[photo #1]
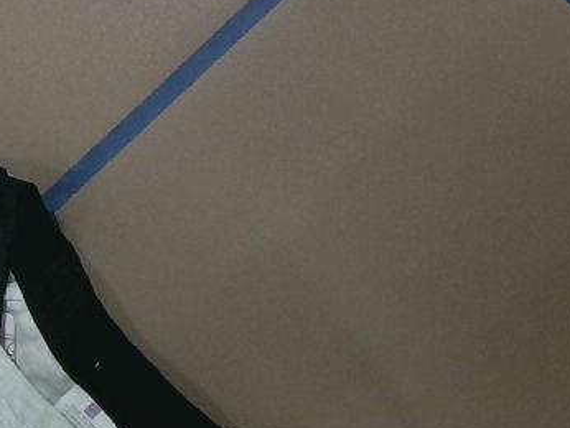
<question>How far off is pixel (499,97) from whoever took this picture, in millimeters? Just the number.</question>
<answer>315</answer>
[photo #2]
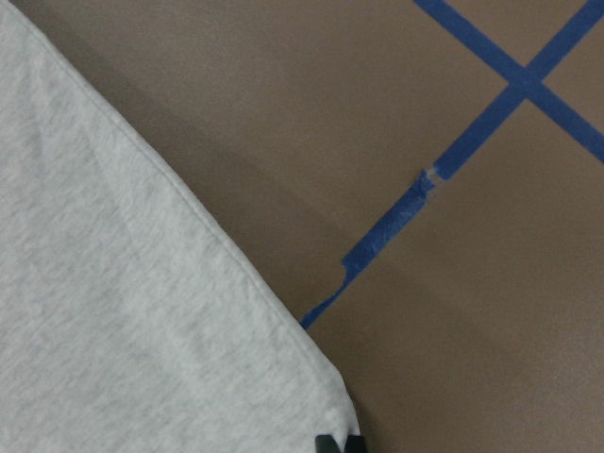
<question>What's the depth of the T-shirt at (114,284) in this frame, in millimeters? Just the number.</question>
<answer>200</answer>
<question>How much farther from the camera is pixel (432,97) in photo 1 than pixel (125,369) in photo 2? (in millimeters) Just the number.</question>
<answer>122</answer>
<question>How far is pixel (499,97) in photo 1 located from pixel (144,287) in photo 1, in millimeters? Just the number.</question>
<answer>165</answer>
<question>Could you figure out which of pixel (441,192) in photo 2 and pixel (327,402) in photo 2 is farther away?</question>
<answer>pixel (441,192) in photo 2</answer>
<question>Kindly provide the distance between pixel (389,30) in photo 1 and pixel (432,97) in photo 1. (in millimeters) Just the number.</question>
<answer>34</answer>
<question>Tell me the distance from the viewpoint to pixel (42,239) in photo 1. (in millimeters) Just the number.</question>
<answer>322</answer>
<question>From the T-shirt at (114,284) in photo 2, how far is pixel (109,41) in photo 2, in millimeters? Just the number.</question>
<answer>120</answer>
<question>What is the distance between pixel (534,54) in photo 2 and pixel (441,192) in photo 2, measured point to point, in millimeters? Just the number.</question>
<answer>78</answer>
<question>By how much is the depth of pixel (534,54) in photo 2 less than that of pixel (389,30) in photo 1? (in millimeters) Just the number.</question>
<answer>122</answer>
